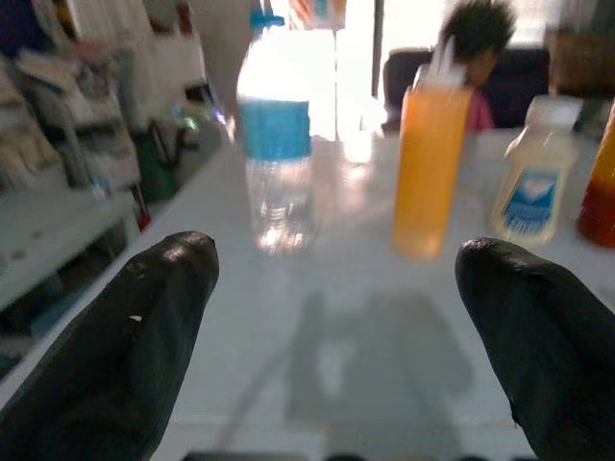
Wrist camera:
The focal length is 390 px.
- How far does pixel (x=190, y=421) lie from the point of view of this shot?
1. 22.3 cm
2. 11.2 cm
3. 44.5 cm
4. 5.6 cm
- 1.
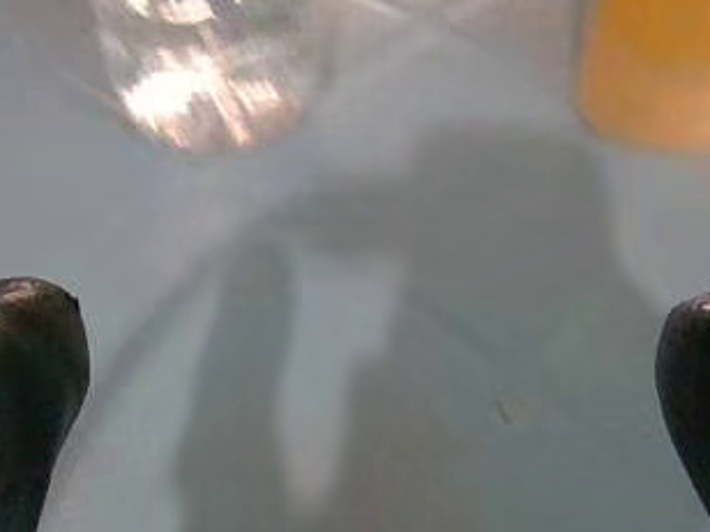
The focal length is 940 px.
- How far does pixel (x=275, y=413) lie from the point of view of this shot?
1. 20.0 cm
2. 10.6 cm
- 1.
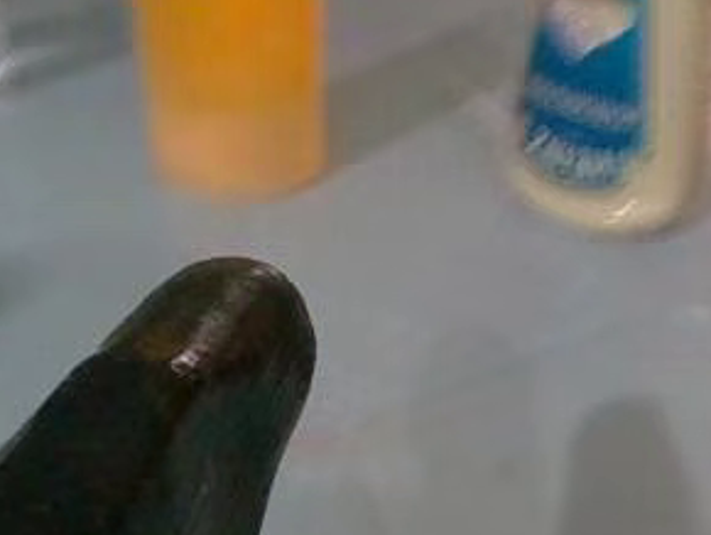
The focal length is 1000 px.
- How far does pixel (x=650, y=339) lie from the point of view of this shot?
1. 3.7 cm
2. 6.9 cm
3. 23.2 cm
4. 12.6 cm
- 3.
